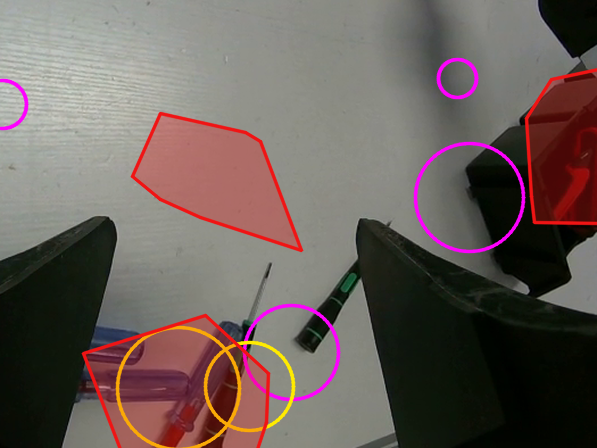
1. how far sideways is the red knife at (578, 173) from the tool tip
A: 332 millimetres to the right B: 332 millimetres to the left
A
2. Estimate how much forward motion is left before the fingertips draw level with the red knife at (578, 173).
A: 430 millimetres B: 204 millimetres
B
